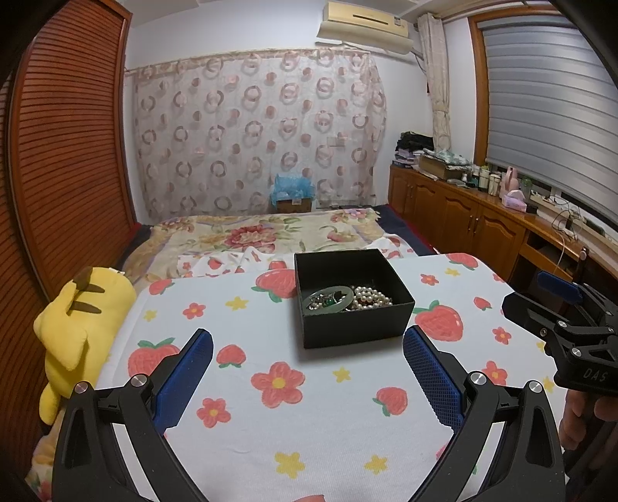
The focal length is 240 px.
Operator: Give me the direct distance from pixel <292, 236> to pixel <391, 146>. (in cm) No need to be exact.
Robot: Roughly 159 cm
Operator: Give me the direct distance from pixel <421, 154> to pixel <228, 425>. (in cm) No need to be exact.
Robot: Roughly 205 cm
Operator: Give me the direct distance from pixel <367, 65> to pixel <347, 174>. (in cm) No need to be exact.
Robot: Roughly 113 cm
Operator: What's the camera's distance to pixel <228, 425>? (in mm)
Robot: Roughly 178 mm
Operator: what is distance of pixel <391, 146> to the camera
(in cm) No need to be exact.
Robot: Roughly 204 cm
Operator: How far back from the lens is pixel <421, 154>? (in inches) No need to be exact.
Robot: Roughly 65 in
